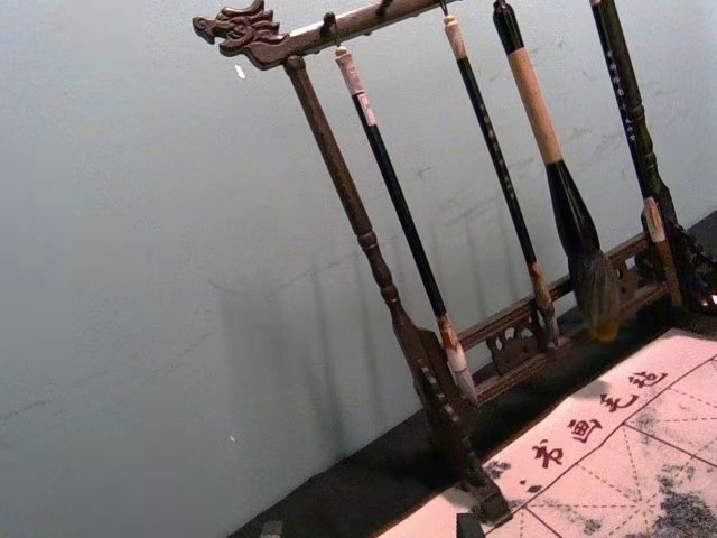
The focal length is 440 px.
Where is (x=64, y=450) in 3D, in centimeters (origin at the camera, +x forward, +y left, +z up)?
(33.8, 22.9, -14.5)

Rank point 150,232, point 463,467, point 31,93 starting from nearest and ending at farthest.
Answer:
point 463,467 < point 31,93 < point 150,232

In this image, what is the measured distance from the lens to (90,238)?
1.069ft

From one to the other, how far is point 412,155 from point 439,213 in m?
0.054

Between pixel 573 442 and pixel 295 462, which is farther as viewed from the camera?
pixel 295 462

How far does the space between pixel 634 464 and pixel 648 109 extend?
392 mm

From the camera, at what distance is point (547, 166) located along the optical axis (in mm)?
248

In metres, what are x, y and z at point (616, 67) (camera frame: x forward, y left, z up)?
(0.281, -0.165, 0.125)

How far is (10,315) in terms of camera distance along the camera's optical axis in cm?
31.9

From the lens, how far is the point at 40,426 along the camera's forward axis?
1.096 feet

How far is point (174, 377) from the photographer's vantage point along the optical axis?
35.8 centimetres

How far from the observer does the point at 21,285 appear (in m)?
0.317

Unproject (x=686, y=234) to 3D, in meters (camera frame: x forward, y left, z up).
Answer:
(0.283, -0.211, 0.018)

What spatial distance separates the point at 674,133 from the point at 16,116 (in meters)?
0.593

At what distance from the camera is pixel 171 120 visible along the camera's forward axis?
0.326m

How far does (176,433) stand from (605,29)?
0.426 metres

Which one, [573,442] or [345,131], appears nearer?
[573,442]

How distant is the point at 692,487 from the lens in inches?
7.48

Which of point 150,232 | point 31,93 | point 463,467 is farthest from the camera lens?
point 150,232

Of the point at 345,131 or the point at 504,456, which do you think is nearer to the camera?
the point at 504,456

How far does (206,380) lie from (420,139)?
0.266 meters

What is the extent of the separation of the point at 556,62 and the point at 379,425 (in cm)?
36.0

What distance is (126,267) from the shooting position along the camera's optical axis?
33.8 centimetres
